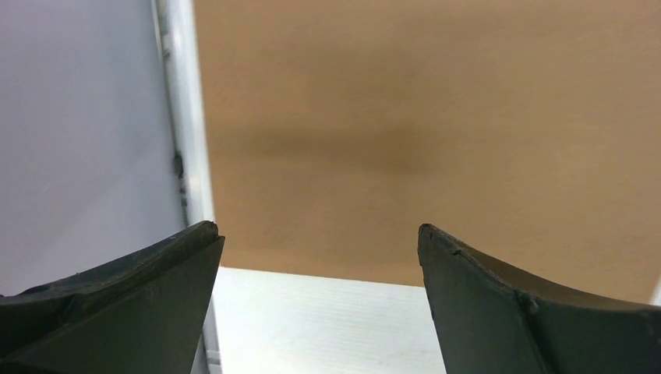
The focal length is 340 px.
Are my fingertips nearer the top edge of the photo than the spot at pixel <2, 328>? Yes
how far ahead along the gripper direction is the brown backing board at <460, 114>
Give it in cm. 8.3 centimetres
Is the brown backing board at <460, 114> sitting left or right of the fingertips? Right
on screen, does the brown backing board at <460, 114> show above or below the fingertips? Above
